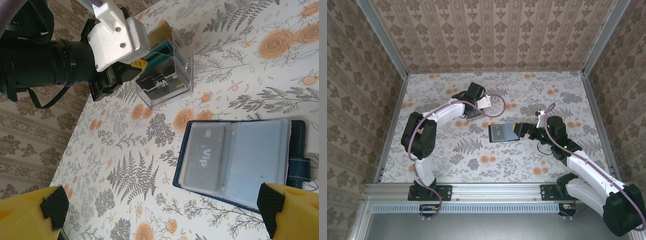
| the holder located at (299, 150) sideways correction | Right: 13.8 centimeters. |
| the holder located at (299, 150) depth along approach from the gripper tips | 9.0 centimeters. |
